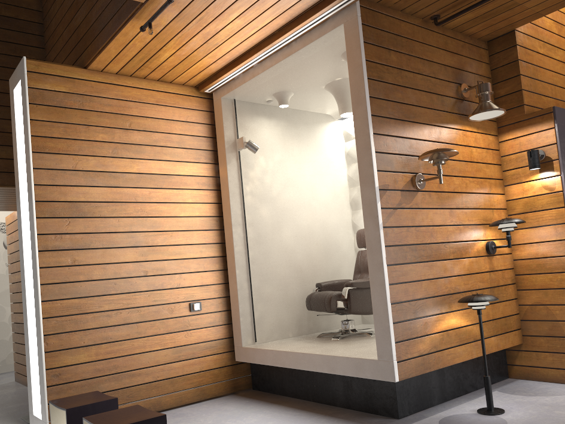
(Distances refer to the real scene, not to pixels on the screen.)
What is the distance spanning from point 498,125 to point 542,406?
2.44m

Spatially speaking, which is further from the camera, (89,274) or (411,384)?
(89,274)

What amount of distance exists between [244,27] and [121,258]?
7.19 ft

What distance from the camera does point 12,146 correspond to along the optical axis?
17.5 ft

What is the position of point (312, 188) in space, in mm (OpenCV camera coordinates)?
(338, -263, 5890)

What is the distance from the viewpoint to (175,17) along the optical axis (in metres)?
3.95

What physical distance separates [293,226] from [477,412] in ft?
8.60

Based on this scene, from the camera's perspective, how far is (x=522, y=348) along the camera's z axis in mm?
4632

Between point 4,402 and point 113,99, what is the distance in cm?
360

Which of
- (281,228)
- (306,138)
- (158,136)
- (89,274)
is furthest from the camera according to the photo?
(306,138)

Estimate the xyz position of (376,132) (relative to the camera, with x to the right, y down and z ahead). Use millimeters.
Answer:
(673, -565, 3810)

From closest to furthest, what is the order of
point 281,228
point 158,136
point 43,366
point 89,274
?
point 43,366 → point 89,274 → point 158,136 → point 281,228

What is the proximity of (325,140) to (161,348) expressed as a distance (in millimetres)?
2946

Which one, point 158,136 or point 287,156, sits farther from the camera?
point 287,156

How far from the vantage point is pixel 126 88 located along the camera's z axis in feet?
16.1

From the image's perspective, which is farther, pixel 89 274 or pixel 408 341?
pixel 89 274

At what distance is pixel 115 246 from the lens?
460cm

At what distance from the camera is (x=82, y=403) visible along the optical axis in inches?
137

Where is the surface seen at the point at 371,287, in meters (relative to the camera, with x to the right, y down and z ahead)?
(0.63, 0.54, 3.74)

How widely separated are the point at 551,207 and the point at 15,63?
17.4ft

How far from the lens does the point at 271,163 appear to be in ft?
18.3

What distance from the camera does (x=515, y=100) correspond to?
4.73 metres

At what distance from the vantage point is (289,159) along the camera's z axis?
5738 mm
